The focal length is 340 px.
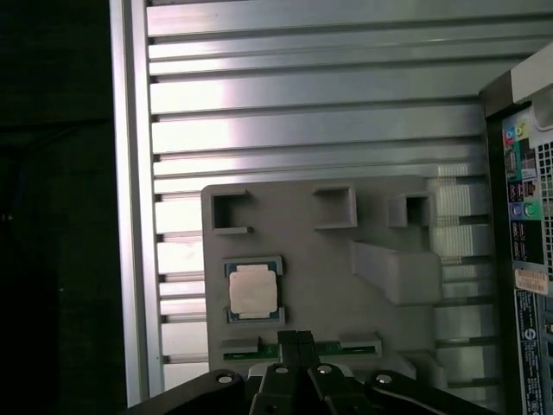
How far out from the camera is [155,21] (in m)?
0.345

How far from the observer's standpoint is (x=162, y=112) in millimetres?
343

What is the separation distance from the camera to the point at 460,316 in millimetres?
332

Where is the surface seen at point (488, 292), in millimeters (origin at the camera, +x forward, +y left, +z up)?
(332, -209, -80)

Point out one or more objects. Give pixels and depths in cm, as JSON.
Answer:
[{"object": "cpu", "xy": [253, 290], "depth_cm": 31.4}]

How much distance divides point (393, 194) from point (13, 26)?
4.879ft

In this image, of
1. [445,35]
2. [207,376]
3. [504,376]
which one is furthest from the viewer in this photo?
[445,35]

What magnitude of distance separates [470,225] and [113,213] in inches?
44.03

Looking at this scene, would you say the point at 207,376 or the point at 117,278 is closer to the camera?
the point at 207,376

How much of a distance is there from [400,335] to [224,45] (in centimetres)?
33.4

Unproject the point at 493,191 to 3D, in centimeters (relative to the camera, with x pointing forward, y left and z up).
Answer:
(31.8, -20.5, 1.8)

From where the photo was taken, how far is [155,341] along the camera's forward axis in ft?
1.099

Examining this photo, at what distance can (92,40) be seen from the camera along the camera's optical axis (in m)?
1.180

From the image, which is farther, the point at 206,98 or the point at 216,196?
the point at 206,98

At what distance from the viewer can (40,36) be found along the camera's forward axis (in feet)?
3.893

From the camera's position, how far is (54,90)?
3.859ft

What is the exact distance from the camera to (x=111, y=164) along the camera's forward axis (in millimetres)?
1172

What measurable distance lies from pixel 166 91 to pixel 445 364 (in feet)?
1.263
